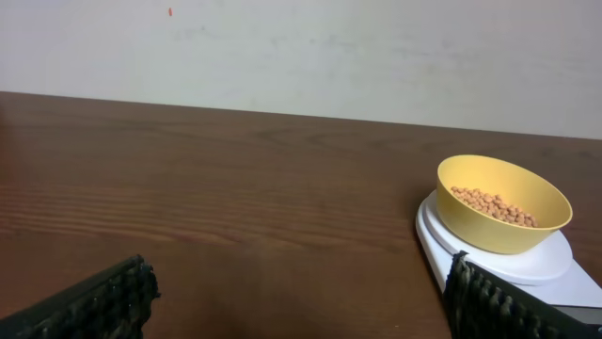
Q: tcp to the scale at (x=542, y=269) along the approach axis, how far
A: 13.6 cm
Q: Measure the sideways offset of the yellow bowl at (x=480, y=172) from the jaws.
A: right by 20.4 cm
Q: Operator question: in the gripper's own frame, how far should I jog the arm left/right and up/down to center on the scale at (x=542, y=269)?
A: right by 21.6 cm, then down by 12.9 cm
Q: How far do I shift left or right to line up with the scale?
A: right by 21.6 cm
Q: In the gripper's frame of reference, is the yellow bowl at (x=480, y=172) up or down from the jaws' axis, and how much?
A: down by 8.5 cm
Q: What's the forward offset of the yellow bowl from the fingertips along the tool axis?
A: 24.4 cm
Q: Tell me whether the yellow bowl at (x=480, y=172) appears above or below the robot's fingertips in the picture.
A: above
